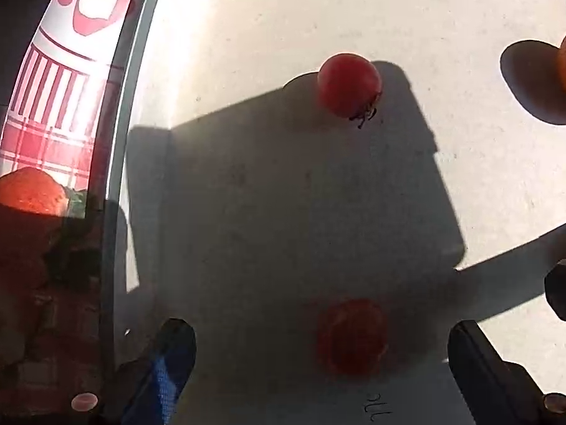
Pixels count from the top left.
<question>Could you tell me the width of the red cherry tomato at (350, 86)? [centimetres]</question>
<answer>It's about 2.1 cm across.</answer>
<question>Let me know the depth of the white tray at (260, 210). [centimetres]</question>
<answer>13.4 cm from the camera.</answer>
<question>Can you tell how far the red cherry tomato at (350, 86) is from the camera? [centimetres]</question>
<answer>Approximately 11.6 cm.</answer>
